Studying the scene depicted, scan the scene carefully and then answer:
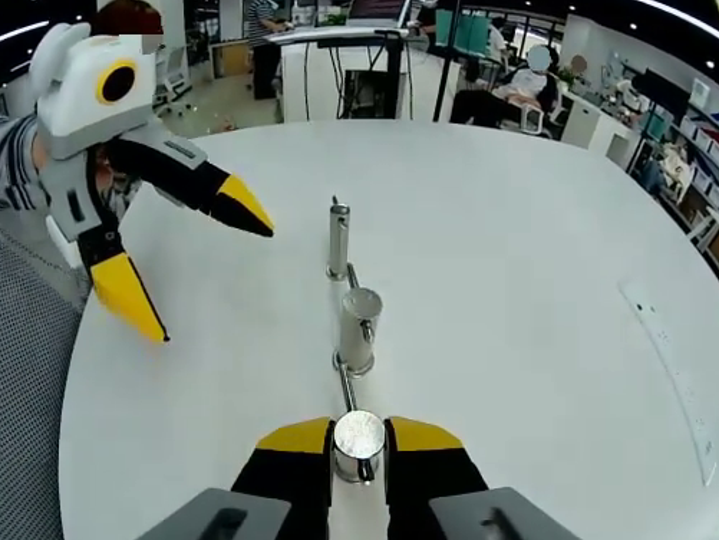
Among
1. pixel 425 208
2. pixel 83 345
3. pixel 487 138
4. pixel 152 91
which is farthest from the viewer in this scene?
pixel 487 138

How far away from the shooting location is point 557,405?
0.17 metres

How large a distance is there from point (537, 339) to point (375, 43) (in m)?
0.62

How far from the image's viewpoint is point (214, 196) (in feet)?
0.57

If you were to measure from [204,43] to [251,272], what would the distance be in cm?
529.5

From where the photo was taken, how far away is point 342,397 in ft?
0.57

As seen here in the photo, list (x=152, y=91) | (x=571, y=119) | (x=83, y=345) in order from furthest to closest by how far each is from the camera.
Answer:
(x=571, y=119)
(x=83, y=345)
(x=152, y=91)

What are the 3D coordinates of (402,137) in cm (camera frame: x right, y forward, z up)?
(7.3, 46.5, 21.9)

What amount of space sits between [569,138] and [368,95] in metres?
2.17

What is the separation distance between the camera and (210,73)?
380.1 cm

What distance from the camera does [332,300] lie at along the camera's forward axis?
227 millimetres

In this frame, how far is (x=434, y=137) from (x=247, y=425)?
50.2 centimetres

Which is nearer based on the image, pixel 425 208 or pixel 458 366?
pixel 458 366

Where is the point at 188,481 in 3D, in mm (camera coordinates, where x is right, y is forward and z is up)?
(-98, 123, -123)

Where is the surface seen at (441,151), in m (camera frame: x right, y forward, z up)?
(0.130, 0.441, 0.186)

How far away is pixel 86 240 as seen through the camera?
0.10 m

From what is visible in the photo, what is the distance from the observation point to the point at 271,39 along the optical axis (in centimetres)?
39.4

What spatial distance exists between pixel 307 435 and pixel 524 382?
16.9 cm

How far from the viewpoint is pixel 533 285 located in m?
0.26

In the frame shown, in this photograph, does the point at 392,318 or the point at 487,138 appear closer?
the point at 392,318

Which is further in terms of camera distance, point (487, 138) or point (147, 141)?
point (487, 138)

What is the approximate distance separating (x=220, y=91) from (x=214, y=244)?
4.43 m

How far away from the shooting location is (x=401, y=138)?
459 millimetres
